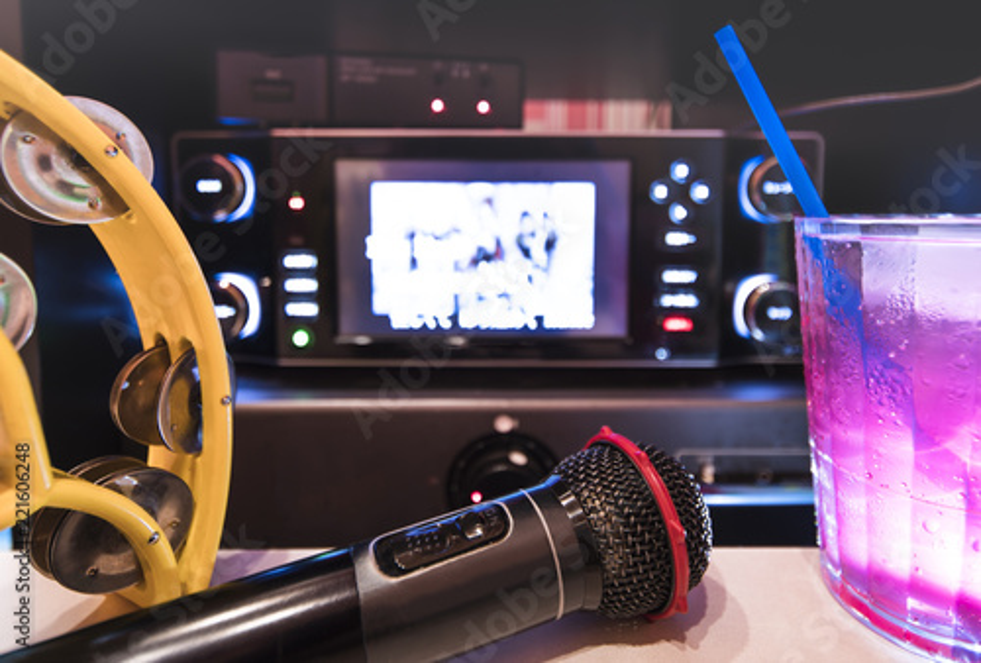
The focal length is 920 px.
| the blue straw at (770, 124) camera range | 32.8 centimeters. |
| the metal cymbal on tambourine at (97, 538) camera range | 28.8 centimeters. |
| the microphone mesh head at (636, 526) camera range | 29.7 centimeters. |
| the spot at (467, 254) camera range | 47.9 centimeters. |
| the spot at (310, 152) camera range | 48.7 centimeters. |
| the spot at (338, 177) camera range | 48.6 centimeters. |
